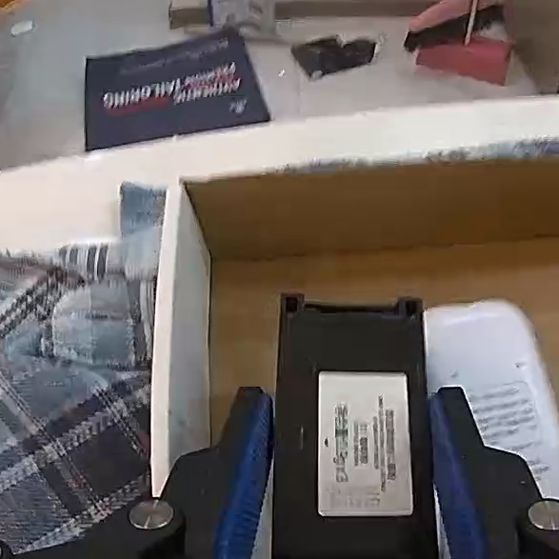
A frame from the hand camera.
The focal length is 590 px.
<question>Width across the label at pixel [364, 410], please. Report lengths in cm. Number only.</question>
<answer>1.8</answer>
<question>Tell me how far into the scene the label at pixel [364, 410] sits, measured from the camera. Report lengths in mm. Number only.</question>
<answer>118</answer>
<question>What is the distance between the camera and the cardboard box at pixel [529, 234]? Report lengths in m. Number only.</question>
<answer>0.190</answer>
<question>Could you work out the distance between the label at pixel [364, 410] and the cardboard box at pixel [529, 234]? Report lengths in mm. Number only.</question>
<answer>100</answer>
